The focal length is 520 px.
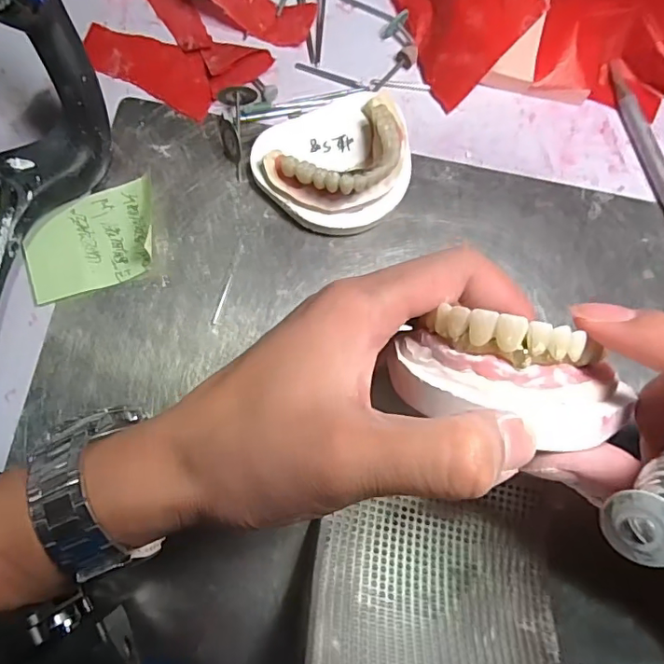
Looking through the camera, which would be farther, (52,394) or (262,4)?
(262,4)

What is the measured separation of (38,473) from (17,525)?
1.9 centimetres

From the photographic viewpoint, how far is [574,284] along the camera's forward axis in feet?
0.911

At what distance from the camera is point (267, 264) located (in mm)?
263

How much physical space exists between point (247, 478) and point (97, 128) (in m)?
0.193

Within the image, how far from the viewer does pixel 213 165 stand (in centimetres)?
27.2

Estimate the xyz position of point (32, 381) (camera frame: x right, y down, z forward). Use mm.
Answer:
(-147, 24, 235)

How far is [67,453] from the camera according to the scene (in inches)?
6.42

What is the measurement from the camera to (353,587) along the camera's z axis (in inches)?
8.12

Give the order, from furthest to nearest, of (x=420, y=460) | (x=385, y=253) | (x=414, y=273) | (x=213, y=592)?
1. (x=385, y=253)
2. (x=213, y=592)
3. (x=414, y=273)
4. (x=420, y=460)

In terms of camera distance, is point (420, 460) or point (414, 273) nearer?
point (420, 460)

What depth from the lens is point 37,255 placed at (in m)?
0.249

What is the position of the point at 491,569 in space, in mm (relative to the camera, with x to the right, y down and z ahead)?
(65, 100, 224)

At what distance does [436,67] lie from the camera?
29.2 centimetres

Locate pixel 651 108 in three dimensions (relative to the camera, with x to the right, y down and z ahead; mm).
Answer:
(164, -116, 310)

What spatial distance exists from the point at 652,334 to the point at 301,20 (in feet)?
0.809

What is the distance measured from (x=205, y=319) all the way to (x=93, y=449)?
0.102 metres

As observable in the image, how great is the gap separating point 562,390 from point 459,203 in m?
0.147

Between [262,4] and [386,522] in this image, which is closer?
[386,522]

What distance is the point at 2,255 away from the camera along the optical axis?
223mm

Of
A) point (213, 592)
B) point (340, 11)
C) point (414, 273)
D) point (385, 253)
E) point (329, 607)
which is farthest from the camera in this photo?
point (340, 11)

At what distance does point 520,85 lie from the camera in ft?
0.984

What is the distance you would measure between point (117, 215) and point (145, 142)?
4.4cm
